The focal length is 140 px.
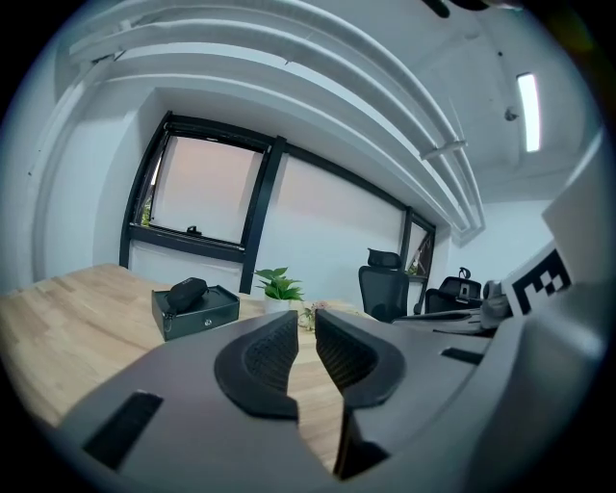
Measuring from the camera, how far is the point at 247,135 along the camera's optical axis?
2.764 ft

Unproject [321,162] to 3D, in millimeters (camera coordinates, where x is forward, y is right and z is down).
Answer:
(1082, 123, -655)

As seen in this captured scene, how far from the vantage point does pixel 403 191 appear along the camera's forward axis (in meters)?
1.257

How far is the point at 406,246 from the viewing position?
1.536 m

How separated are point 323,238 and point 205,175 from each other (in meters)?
1.022

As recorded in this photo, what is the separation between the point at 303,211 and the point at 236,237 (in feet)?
1.764

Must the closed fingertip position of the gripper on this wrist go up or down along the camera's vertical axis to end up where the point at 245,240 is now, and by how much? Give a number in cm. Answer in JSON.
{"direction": "up", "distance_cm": 7.2}

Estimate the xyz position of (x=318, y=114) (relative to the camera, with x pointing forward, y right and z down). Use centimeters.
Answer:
(75.7, 7.4, -83.7)

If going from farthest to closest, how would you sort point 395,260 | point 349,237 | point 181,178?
1. point 349,237
2. point 395,260
3. point 181,178

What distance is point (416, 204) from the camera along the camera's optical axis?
1.447m

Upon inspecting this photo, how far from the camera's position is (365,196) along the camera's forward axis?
133.8 cm

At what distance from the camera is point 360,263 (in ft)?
4.431

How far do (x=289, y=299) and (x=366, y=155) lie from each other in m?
1.071

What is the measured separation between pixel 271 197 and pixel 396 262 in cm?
111.4

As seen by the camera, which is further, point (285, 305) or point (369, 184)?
point (369, 184)

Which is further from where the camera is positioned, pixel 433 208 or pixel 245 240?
pixel 433 208

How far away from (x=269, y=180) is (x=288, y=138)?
362 millimetres

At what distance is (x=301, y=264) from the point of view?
1.114 m

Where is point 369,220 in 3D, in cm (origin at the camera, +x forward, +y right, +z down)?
(136.9, 62.0, -23.1)

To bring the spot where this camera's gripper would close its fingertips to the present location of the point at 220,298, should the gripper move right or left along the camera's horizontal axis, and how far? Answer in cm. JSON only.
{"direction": "left", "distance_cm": 28.3}

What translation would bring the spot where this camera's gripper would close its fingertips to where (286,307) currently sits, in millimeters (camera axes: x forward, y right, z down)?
(376, -80, 175)

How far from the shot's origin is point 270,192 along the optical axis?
91.1 cm

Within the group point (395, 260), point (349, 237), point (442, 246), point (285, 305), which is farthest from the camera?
point (442, 246)

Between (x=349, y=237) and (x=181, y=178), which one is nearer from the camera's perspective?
(x=181, y=178)

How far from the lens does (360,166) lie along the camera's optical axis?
1080 mm

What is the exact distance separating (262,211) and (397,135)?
115.4 centimetres

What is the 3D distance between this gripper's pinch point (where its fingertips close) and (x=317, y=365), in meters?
0.315
